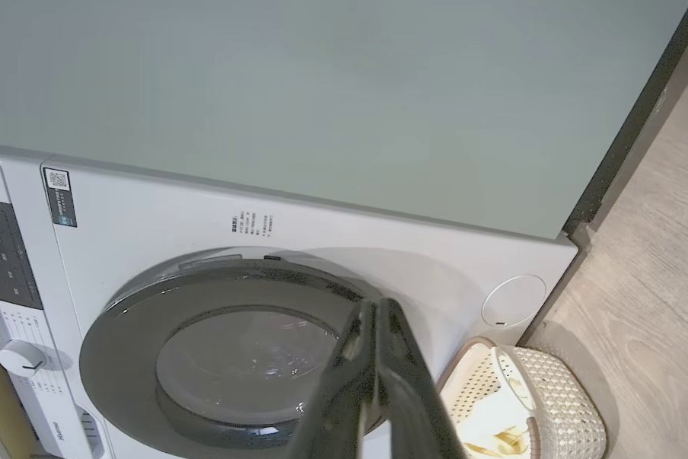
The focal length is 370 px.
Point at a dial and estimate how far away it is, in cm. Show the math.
Pixel: (20, 357)
Endpoints: (5, 345), (37, 371)
Size in the image = sqrt((37 - 5)^2 + (371 - 345)^2) = 41 px
Physical size: about 5.2 cm
Depth = focal length * physical size / size in the image = 370 * 5.2 / 41 = 46.9 cm
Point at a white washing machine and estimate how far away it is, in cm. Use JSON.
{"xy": [170, 287], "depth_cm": 43.2}
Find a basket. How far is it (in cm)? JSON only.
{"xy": [545, 401], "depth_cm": 49.1}
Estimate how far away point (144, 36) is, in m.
0.318
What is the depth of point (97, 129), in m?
0.351
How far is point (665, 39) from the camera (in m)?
0.412
